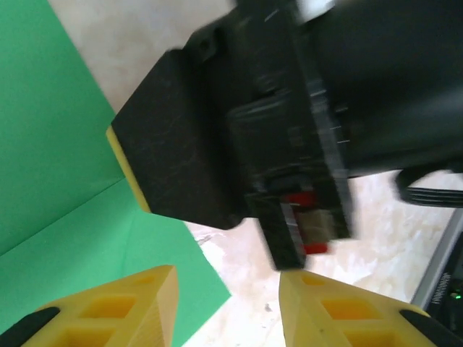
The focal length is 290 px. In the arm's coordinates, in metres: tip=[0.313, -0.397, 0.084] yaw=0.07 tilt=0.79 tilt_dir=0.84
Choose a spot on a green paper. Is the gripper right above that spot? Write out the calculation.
Green paper: pixel (106, 241)
Where the gripper would land: (155, 248)
Gap right in the image ≈ -0.024 m
Gap up in the image ≈ 0.006 m
Image right, in the arm's axes = (cos(yaw), sin(yaw)) = (cos(0.07), sin(0.07)) = (0.998, 0.070)
Image up, in the arm's axes = (-sin(yaw), cos(yaw)) = (-0.070, 0.998)
Move = gap right × image right + gap up × image up = -0.024 × (0.998, 0.070) + 0.006 × (-0.070, 0.998) = (-0.024, 0.004) m
New position = tip + move = (0.313, -0.397) + (-0.024, 0.004) = (0.289, -0.393) m
Length of the move = √((-0.024)² + 0.004²) = 0.024 m
Lined up (within 0.02 m)? 0.024 ≥ 0.02, so no
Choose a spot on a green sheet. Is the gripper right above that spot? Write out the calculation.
Green sheet: pixel (76, 233)
Where the gripper would land: (155, 248)
Gap right in the image ≈ -0.037 m
Gap up in the image ≈ 0.011 m
Image right, in the arm's axes = (cos(yaw), sin(yaw)) = (cos(0.07), sin(0.07)) = (0.998, 0.070)
Image up, in the arm's axes = (-sin(yaw), cos(yaw)) = (-0.070, 0.998)
Move = gap right × image right + gap up × image up = -0.037 × (0.998, 0.070) + 0.011 × (-0.070, 0.998) = (-0.038, 0.008) m
New position = tip + move = (0.313, -0.397) + (-0.038, 0.008) = (0.275, -0.389) m
Length of the move = √((-0.038)² + 0.008²) = 0.039 m
Lined up (within 0.02 m)? 0.039 ≥ 0.02, so no
